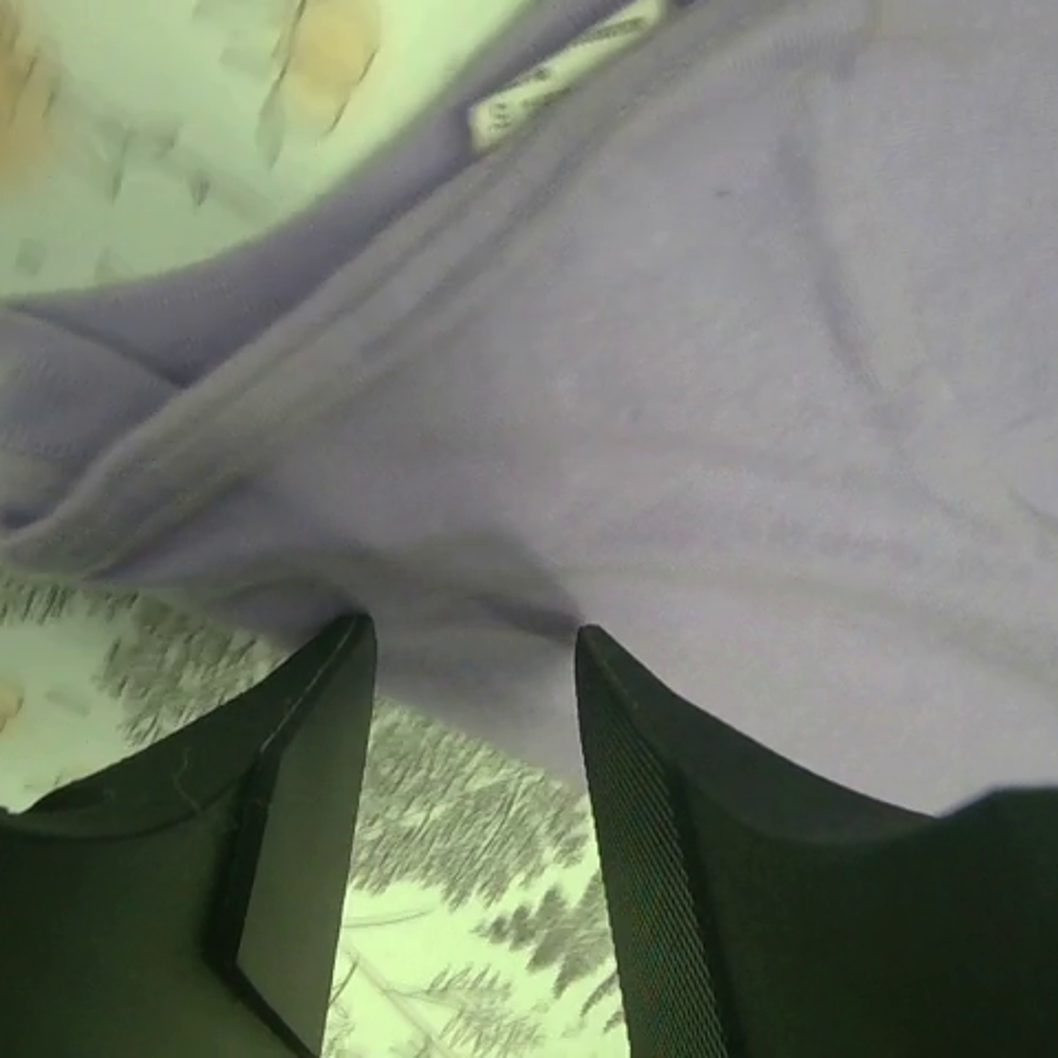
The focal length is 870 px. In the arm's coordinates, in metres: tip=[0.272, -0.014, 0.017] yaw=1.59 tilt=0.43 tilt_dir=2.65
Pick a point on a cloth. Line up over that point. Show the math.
Cloth: at (783, 373)
Spot straight below the gripper: (459, 622)
Gap right in the image ~ 0.054 m
Gap up in the image ~ 0.044 m
Image right, in the arm's axes = (cos(yaw), sin(yaw)) = (cos(1.59), sin(1.59)) = (-0.019, 1.000)
Image up, in the arm's axes = (-sin(yaw), cos(yaw)) = (-1.000, -0.019)
Move = gap right * image right + gap up * image up = 0.054 * (-0.019, 1.000) + 0.044 * (-1.000, -0.019) = (-0.045, 0.053) m
Goal = tip + move = (0.272, -0.014) + (-0.045, 0.053) = (0.227, 0.039) m
Distance to move = sqrt((-0.045)**2 + 0.053**2) = 0.070 m
Already lined up (within 0.02 m)? 0.070 >= 0.02, so no
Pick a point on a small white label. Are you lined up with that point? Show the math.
Small white label: at (503, 111)
Spot straight below the gripper: (459, 622)
Gap right in the image ~ 0.006 m
Gap up in the image ~ 0.083 m
Image right, in the arm's axes = (cos(yaw), sin(yaw)) = (cos(1.59), sin(1.59)) = (-0.019, 1.000)
Image up, in the arm's axes = (-sin(yaw), cos(yaw)) = (-1.000, -0.019)
Move = gap right * image right + gap up * image up = 0.006 * (-0.019, 1.000) + 0.083 * (-1.000, -0.019) = (-0.083, 0.004) m
Goal = tip + move = (0.272, -0.014) + (-0.083, 0.004) = (0.189, -0.010) m
Distance to move = sqrt((-0.083)**2 + 0.004**2) = 0.083 m
Lined up (within 0.02 m)? 0.083 >= 0.02, so no
